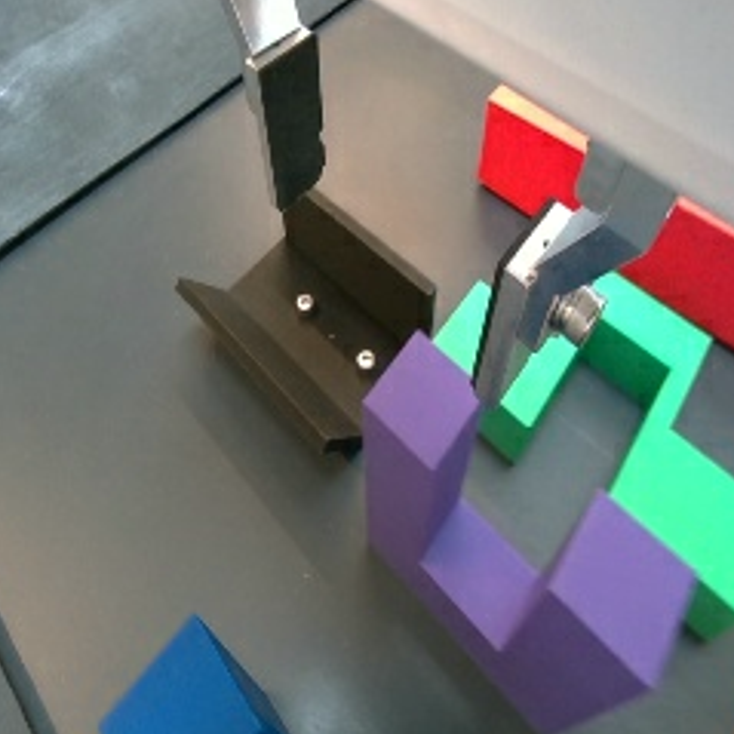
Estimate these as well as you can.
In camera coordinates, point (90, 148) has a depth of 361 mm.
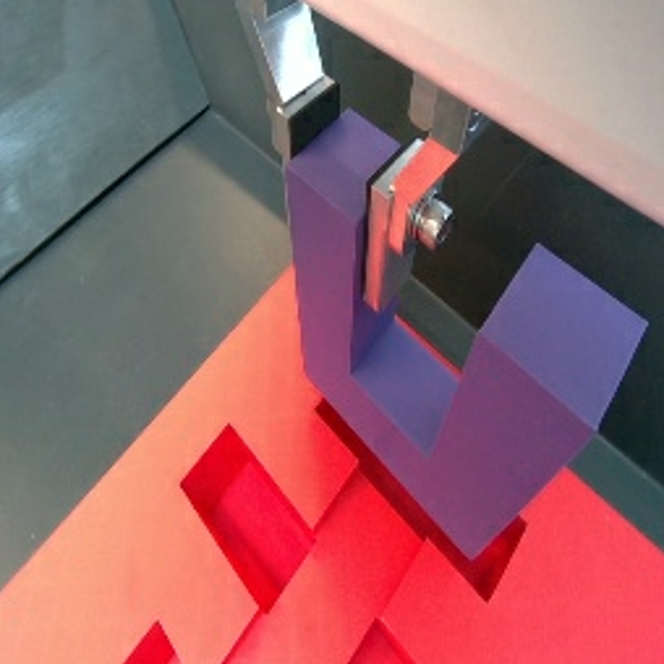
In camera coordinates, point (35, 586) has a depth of 187 mm.
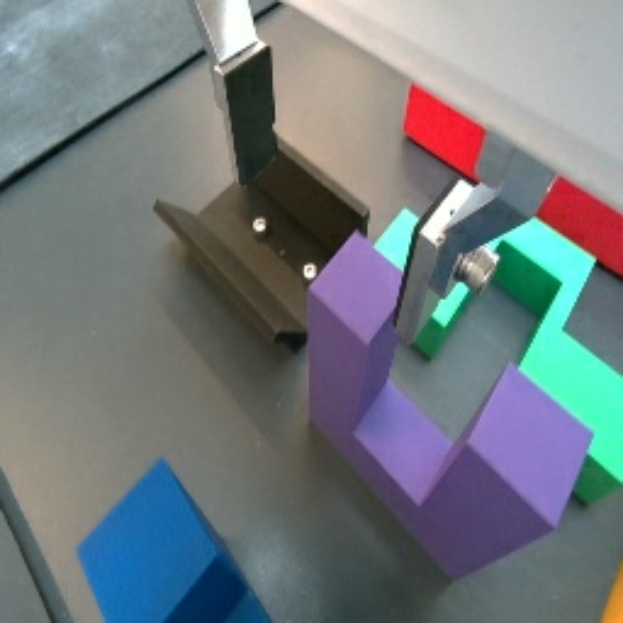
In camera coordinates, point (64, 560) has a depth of 200 mm.
